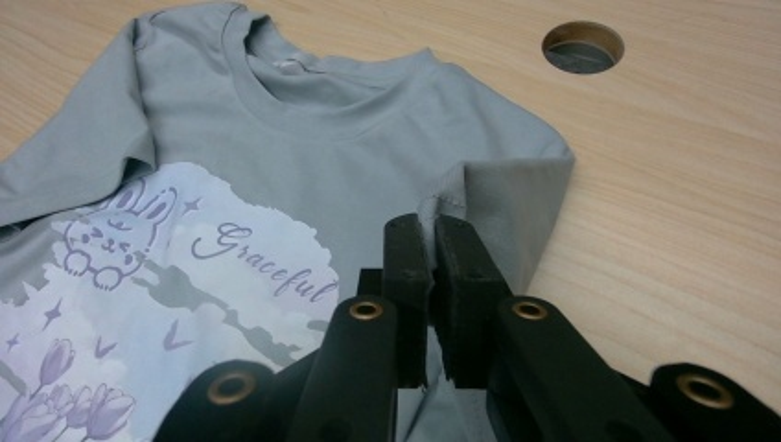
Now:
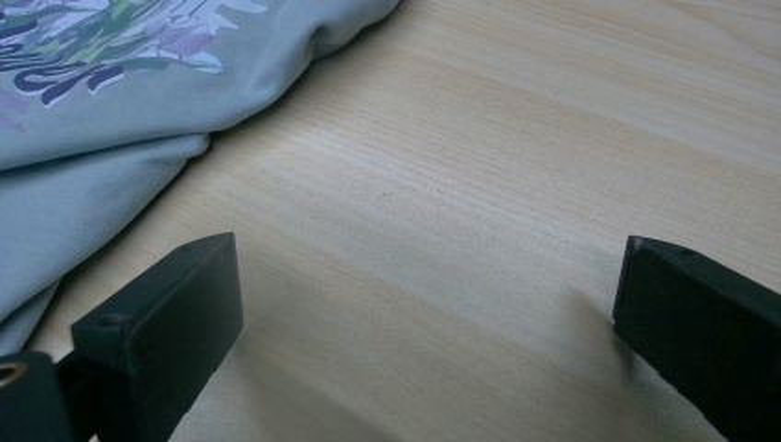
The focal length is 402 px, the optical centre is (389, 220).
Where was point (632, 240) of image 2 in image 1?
on the gripper
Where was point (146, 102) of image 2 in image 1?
out of view
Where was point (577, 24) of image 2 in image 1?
out of view
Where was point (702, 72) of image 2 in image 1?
out of view
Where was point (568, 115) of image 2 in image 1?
out of view
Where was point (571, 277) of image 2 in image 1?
out of view
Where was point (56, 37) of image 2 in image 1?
out of view
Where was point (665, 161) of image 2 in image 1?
out of view
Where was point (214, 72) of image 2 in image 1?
out of view
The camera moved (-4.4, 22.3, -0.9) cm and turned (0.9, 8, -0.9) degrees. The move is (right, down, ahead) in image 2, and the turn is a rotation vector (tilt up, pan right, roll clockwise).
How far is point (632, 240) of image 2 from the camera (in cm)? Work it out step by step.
Same point in image 1: it moves with the camera, so can't triangulate
Depth by eye: about 7.8 cm
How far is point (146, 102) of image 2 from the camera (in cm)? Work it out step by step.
Same point in image 1: out of view, so can't triangulate
Depth by eye: about 11.9 cm
